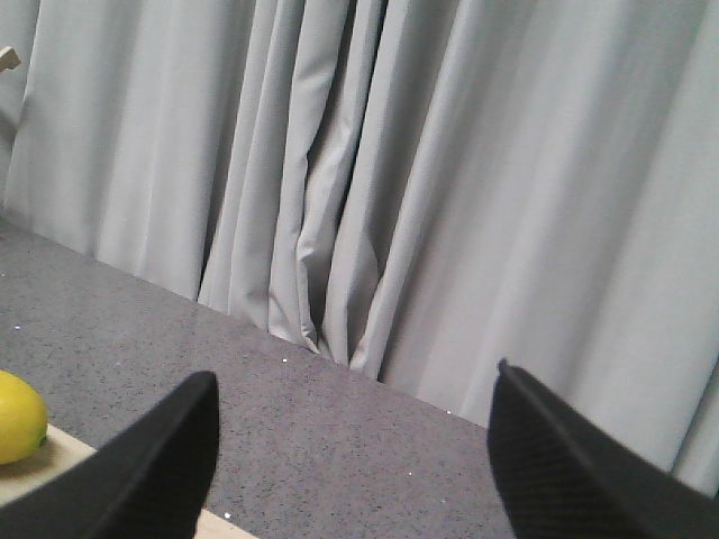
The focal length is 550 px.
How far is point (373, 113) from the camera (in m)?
0.64
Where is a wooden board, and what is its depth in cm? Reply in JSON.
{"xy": [63, 449], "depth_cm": 43.5}
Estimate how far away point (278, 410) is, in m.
0.60
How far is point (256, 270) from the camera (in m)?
0.75
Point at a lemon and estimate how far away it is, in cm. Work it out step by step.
Pixel: (24, 412)
Edge pixels: (23, 381), (23, 457)
Size in pixels = 457 - 381 = 76 px
Real size ≈ 5.4 cm
Distance from the camera = focal length · real size / size in pixels = 550 · 5.4 / 76 = 39.1 cm
